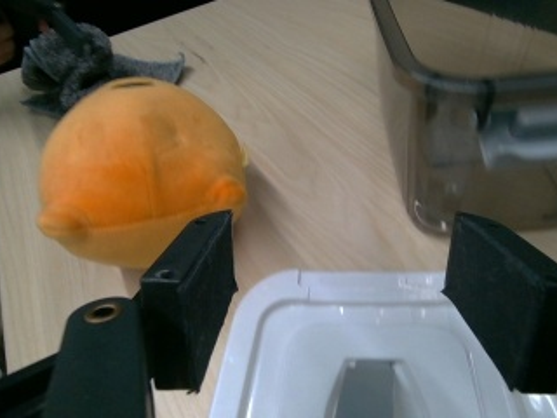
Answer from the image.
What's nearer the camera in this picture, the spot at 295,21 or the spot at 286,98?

Of the spot at 295,21 and the spot at 286,98, the lower depth value goes to the spot at 286,98.

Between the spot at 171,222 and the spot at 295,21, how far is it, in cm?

The real-world distance between the spot at 295,21 and the spot at 171,222 is approximately 43.7 cm.

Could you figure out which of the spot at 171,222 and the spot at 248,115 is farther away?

Comparing the spot at 171,222 with the spot at 248,115, the object at greater depth is the spot at 248,115.

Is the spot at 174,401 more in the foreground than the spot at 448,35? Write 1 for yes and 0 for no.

1

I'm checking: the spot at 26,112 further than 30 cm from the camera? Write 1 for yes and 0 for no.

1

